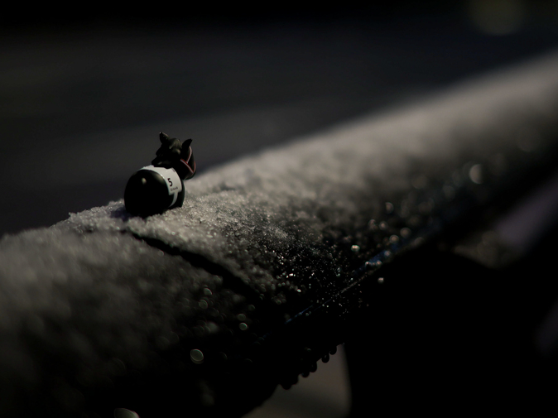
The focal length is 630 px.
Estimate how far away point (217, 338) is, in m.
0.192
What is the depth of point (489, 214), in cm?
28.8
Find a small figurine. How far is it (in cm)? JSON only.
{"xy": [161, 179], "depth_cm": 21.4}
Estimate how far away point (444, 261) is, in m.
0.260
